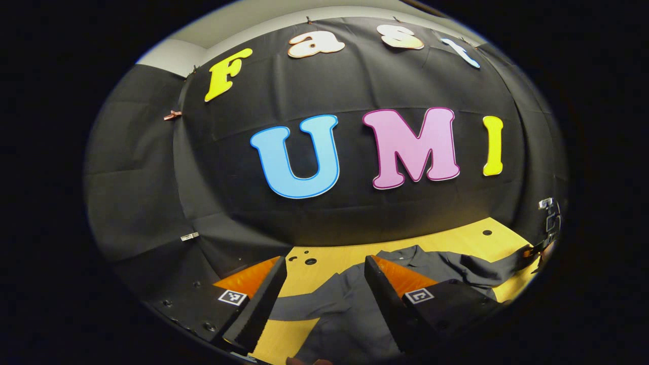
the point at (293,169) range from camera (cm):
58
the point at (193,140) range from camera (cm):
60
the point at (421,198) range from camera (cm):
54
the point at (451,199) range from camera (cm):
52
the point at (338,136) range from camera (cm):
52
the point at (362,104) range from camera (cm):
47
